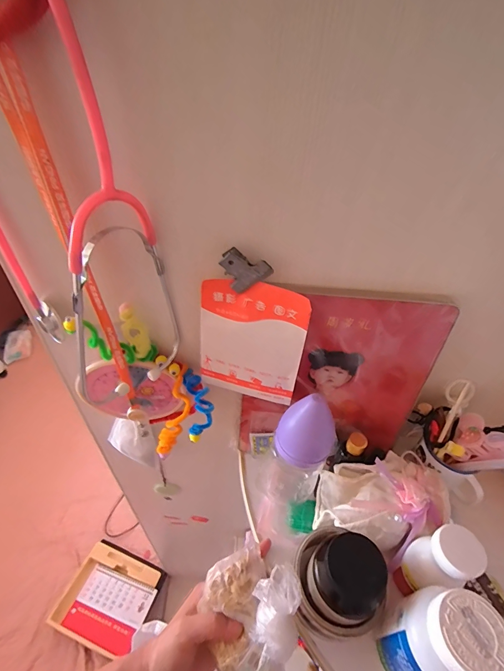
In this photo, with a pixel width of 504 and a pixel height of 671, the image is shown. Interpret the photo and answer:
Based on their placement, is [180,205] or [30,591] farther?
[30,591]

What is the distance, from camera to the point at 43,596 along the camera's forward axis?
121.9 cm

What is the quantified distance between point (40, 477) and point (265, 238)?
5.923ft

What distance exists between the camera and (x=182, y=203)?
28.2cm

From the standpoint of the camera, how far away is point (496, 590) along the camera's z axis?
344 millimetres

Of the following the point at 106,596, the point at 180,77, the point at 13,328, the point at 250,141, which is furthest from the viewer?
the point at 13,328

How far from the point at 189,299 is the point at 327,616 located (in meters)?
0.317

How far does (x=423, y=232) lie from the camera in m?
0.280

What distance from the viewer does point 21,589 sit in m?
1.248

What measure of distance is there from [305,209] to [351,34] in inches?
4.32

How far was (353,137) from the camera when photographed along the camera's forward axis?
0.241m

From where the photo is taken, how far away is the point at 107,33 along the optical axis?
20.0cm

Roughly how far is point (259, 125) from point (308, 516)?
1.307 ft

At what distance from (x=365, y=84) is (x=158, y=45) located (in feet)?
0.444

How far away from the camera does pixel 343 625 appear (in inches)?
11.56

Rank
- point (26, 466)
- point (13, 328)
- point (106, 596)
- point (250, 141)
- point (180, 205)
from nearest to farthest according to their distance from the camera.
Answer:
point (250, 141) → point (180, 205) → point (106, 596) → point (26, 466) → point (13, 328)

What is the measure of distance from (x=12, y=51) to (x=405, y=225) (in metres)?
0.287

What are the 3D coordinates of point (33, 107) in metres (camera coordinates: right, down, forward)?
(-0.137, -0.143, 0.211)

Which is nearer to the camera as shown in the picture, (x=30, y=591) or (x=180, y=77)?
(x=180, y=77)

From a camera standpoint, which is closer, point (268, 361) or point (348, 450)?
point (268, 361)

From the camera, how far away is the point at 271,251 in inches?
11.87

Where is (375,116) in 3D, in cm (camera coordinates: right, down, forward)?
(8.4, -14.9, 22.9)

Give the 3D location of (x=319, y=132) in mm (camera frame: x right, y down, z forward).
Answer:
(49, -145, 241)
